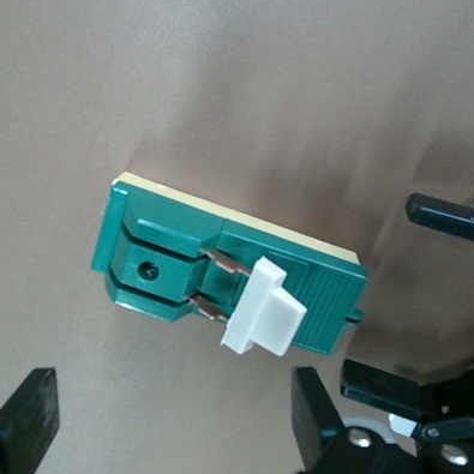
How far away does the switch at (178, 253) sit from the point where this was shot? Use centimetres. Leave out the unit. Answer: 18.5
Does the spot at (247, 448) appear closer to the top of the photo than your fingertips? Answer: no
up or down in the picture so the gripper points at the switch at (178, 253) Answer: up
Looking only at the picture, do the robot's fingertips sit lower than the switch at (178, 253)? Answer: yes
